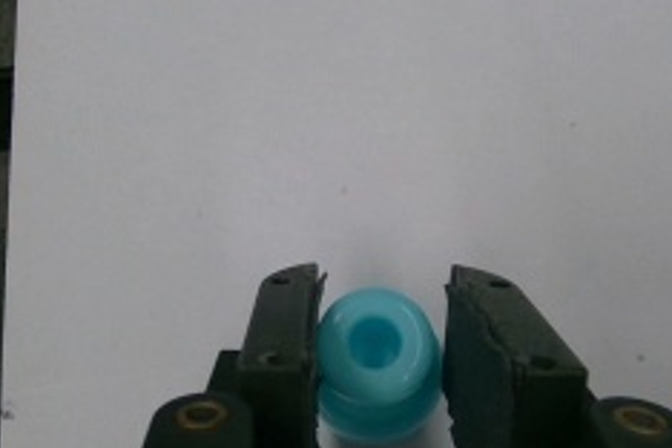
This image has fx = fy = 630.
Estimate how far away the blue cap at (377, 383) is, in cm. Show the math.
Physical size ≈ 2.3 cm
Opposite edges: (377, 288), (377, 443)
Apparent size = 443 − 288 = 155 px
Distance = focal length × physical size / apparent size = 630 × 2.3 / 155 = 9.3 cm
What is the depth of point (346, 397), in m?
0.088
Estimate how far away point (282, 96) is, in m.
0.149
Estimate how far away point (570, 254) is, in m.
0.132
